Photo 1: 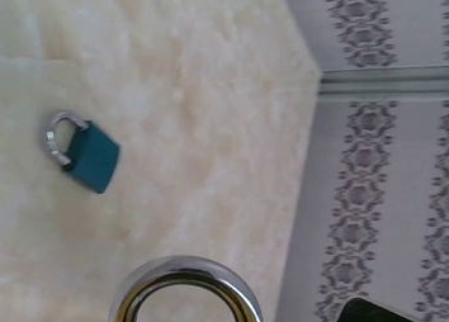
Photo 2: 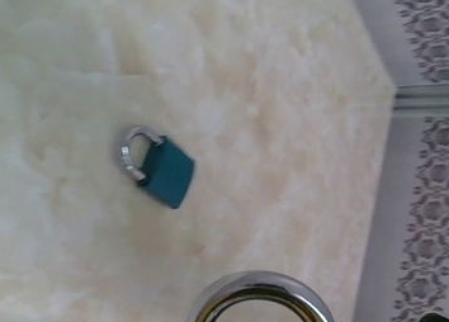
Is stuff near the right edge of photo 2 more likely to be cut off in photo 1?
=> No.
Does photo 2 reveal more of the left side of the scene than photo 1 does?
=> Yes.
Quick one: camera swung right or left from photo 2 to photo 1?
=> Right.
